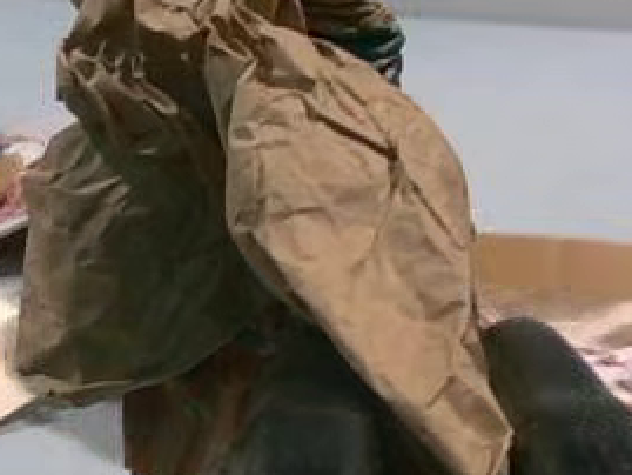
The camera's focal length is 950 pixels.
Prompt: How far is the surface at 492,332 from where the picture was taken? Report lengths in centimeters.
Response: 9.7 centimeters

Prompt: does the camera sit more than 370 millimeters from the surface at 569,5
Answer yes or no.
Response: Yes

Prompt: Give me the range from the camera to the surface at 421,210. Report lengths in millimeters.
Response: 100 millimeters

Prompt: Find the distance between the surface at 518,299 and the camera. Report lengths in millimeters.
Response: 306 millimeters

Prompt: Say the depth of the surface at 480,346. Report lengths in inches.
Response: 3.4 inches

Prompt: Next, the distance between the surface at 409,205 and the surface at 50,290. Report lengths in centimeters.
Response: 5.3 centimeters

